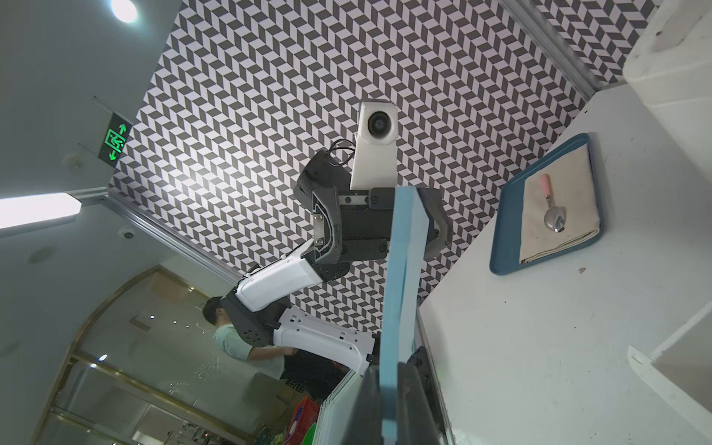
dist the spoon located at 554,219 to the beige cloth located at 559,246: 2.5 inches
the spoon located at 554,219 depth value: 18.0 inches
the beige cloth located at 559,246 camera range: 16.4 inches
